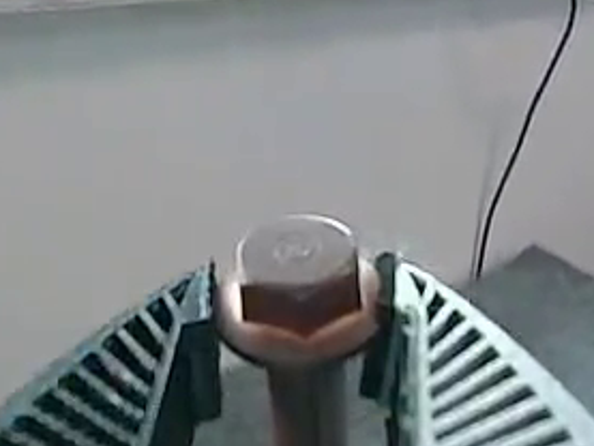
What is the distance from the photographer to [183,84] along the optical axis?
517mm

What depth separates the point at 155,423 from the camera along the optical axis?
10.1cm

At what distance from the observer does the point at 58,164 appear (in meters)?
0.488

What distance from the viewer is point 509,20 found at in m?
0.664

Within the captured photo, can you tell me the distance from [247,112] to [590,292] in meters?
0.333

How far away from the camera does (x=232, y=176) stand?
0.558 m

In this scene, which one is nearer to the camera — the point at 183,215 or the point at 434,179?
the point at 183,215

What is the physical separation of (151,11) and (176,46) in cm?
2.4

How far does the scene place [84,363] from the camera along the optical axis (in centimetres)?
10.9

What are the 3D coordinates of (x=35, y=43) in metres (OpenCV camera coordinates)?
(-0.125, -0.086, 0.459)

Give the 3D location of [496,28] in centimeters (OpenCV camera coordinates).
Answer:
(13.7, -13.4, 65.8)

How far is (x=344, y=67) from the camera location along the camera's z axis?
584 mm

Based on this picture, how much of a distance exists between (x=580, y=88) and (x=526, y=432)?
681 mm

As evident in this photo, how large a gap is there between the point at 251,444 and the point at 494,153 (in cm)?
28.8

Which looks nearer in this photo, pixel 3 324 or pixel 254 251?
pixel 254 251

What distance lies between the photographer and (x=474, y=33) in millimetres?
647

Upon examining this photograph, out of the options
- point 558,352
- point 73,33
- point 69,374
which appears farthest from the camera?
point 558,352

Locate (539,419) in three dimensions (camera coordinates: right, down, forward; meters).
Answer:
(0.023, 0.018, 0.093)

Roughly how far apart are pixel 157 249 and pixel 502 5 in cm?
29.6

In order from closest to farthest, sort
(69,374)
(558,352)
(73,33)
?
(69,374)
(73,33)
(558,352)

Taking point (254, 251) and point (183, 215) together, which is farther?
point (183, 215)

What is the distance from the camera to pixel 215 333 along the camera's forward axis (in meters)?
0.117
